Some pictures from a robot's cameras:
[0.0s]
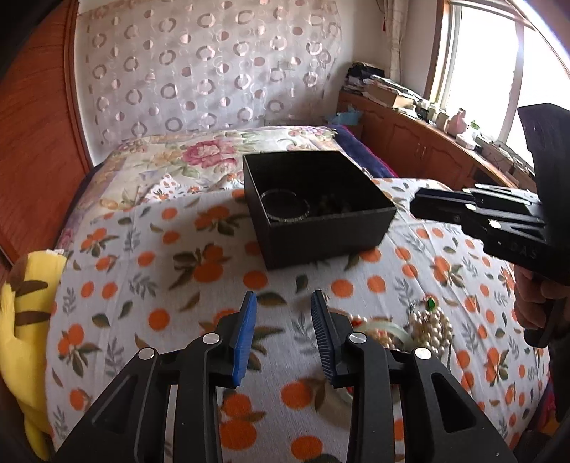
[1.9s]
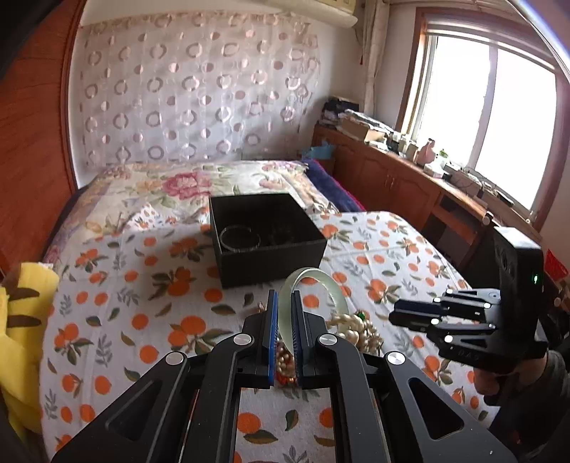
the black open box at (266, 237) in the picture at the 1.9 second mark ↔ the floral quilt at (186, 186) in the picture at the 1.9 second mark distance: 87.7 cm
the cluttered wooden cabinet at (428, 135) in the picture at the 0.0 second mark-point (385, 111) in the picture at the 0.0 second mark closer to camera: the cluttered wooden cabinet at (428, 135) in the picture at the 0.0 second mark
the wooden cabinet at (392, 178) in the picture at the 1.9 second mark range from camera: 139.7 cm
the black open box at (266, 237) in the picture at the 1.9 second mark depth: 32.0 cm
